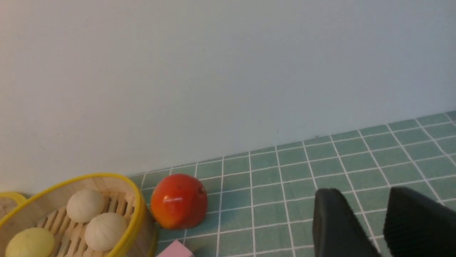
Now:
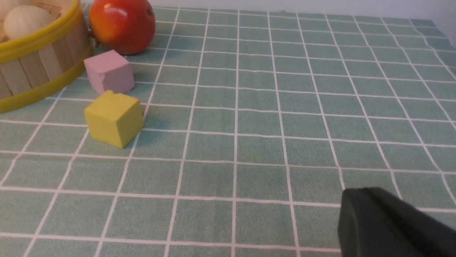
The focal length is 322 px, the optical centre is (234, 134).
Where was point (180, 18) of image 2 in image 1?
[225, 169]
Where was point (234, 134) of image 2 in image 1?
out of view
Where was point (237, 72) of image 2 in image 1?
[289, 225]
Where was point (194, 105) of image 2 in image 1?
out of view
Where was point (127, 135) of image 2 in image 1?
out of view
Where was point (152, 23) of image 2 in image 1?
[204, 199]
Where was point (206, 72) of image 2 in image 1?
[260, 232]
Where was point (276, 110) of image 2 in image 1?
out of view
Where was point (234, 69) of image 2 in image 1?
[286, 222]
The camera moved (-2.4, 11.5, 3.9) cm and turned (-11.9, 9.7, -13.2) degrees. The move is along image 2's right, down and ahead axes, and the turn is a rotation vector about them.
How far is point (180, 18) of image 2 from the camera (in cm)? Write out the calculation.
Match in image 1: (225, 169)
Lens distortion: small
Corrected for the turn = (225, 169) rotated by (11.9, -9.7, 13.2) degrees = (170, 93)
Parallax in y = 93 − 18 = 75 px
Pixels from centre = 93 − 134 = -41 px
Depth = (focal length × move down − pixels from centre × move ahead) ÷ parallax = (322 × 11.5 − (-41) × 3.9) ÷ 75 = (3703 − (-159.9)) ÷ 75 = 3862.9 ÷ 75 = 51.5 cm
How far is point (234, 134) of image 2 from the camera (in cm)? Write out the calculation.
Match in image 1: out of view, so can't triangulate
Depth ≈ 33.0 cm
